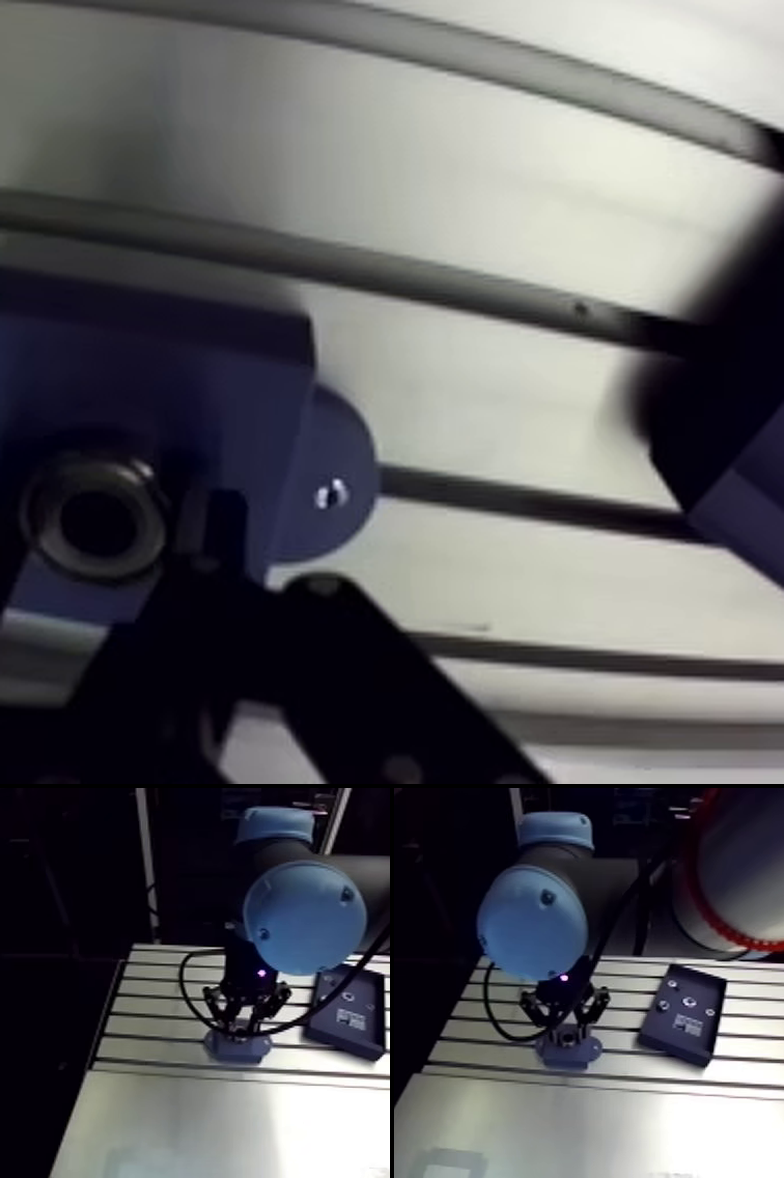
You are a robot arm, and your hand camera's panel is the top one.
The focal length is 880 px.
Prompt: Compared to the point at (x=438, y=411), how much farther from the lens is the point at (x=757, y=672)? Tell me briefly.
Response: The extra depth of the point at (x=757, y=672) over the point at (x=438, y=411) is 0.062m.

Prompt: Q: distance between the point at (x=227, y=338) and the point at (x=278, y=459)? Tell me briefly.
Response: The point at (x=278, y=459) lies at a distance from the point at (x=227, y=338) of about 0.026m.

Prompt: From this vantage point, how far off is the point at (x=278, y=459)? Tell me briefly.
Response: Relative to the camera, the point at (x=278, y=459) sits at a depth of 0.174m.

